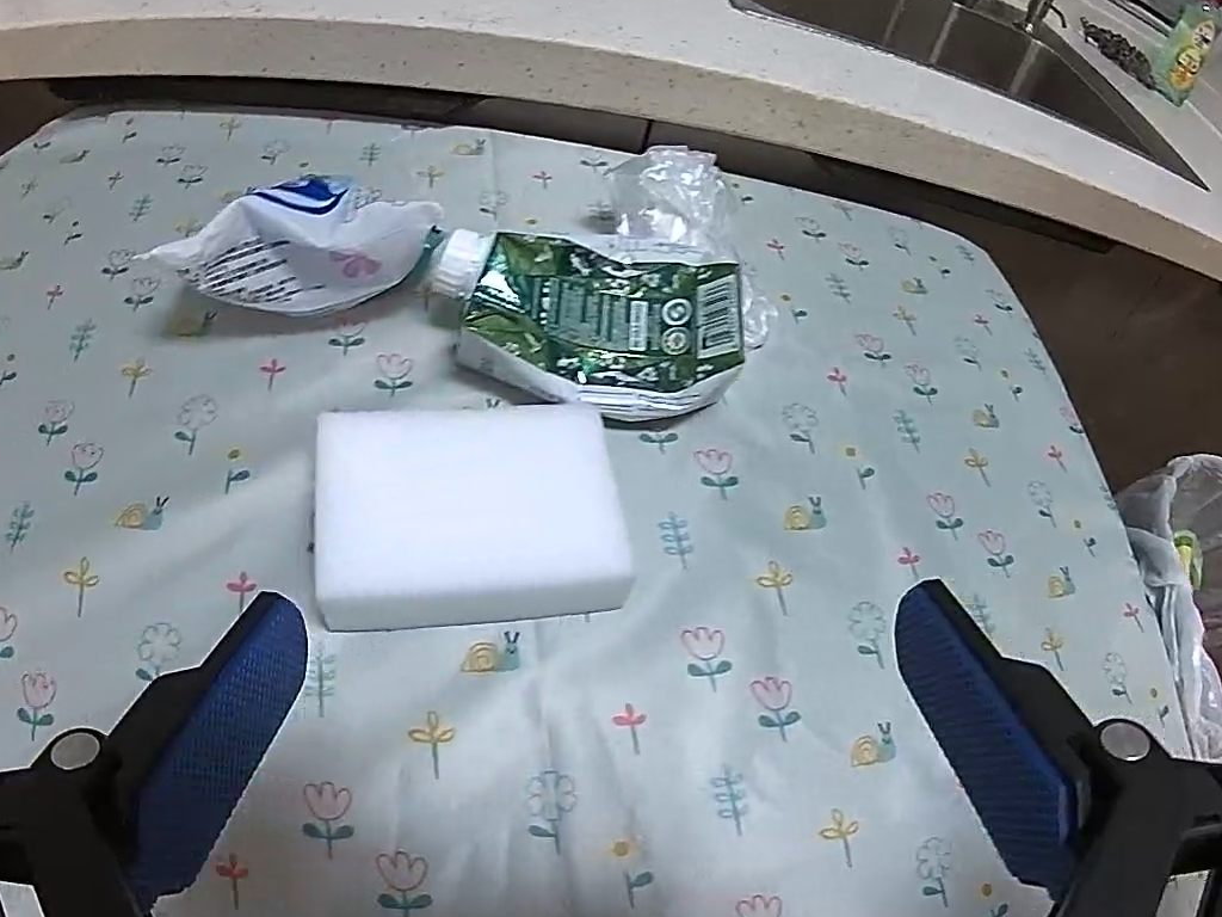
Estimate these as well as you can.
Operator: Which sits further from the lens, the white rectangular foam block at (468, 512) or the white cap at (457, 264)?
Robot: white cap
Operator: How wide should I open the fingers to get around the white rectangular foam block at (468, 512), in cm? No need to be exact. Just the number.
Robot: 10
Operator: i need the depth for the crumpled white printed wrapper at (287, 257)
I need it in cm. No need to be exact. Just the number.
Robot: 28
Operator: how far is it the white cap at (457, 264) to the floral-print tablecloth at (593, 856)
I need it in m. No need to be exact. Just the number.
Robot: 0.22
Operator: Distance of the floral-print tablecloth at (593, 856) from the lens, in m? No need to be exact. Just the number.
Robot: 0.19
